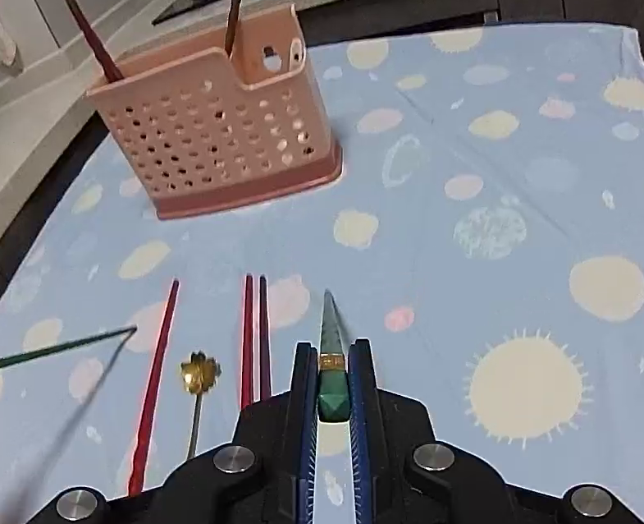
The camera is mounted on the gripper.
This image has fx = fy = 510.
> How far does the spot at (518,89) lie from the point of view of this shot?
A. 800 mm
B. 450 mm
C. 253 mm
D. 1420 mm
B.
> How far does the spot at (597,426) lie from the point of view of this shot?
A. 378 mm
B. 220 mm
B.
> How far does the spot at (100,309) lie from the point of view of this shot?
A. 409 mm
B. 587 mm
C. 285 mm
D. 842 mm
A.
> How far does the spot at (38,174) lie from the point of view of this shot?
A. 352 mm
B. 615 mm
B.
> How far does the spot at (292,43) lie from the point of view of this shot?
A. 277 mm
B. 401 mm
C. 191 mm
B.
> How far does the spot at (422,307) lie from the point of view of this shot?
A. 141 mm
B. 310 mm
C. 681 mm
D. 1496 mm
B.
